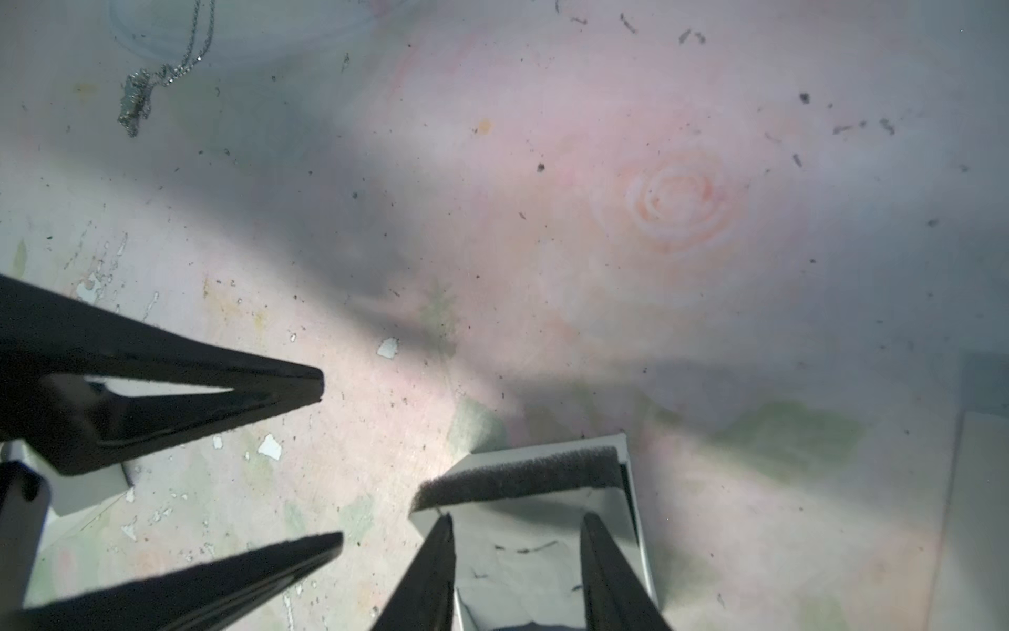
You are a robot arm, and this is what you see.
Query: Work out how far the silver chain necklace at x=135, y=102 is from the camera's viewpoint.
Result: 8.9 inches
